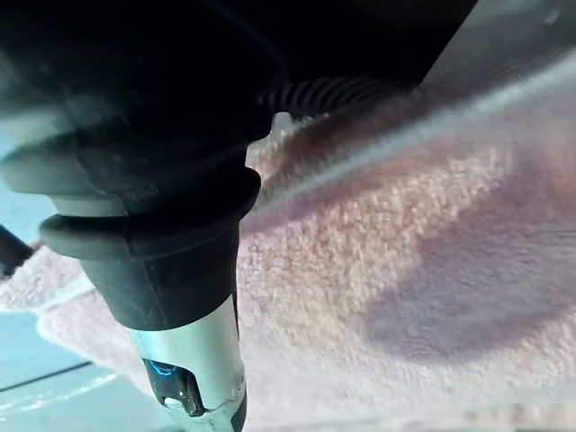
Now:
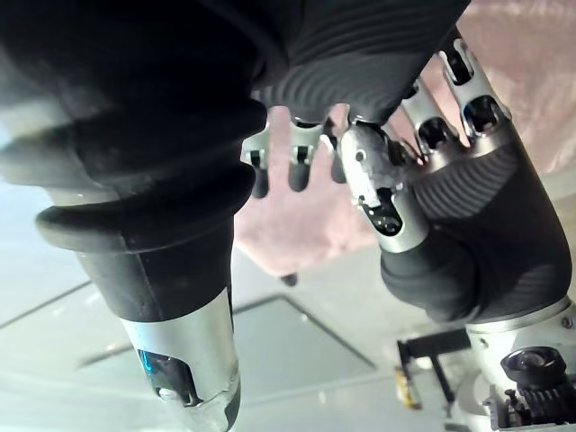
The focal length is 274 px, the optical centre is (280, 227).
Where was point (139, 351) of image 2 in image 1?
on the gripper
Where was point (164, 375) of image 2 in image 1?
on the gripper
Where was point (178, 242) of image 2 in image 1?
on the gripper
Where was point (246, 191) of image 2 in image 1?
on the gripper
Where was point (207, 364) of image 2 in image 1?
on the gripper
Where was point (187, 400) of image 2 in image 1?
on the gripper
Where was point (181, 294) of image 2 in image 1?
on the gripper
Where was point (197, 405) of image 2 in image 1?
on the gripper
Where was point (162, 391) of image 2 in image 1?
on the gripper
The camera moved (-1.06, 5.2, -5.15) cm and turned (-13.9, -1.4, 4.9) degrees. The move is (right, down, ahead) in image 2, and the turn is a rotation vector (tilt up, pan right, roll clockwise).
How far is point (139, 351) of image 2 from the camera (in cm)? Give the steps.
In image 1: it moves with the camera, so can't triangulate
Estimated depth ~ 8.0 cm
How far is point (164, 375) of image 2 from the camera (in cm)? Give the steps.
In image 1: it moves with the camera, so can't triangulate
Estimated depth ~ 8.2 cm
